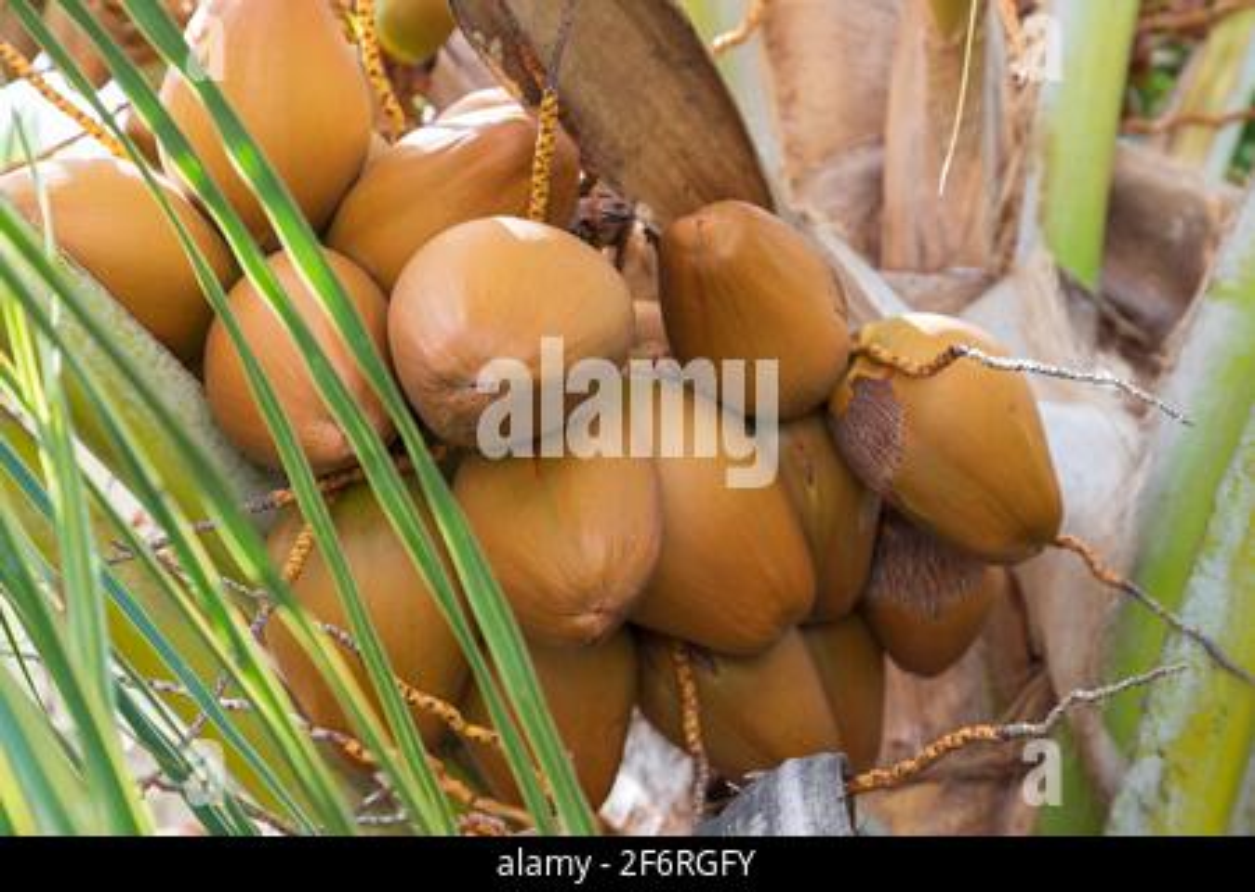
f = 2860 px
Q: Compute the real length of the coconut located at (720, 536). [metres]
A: 0.21
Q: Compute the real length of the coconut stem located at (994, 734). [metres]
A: 0.27
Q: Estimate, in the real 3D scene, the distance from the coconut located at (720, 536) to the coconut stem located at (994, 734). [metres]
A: 0.27
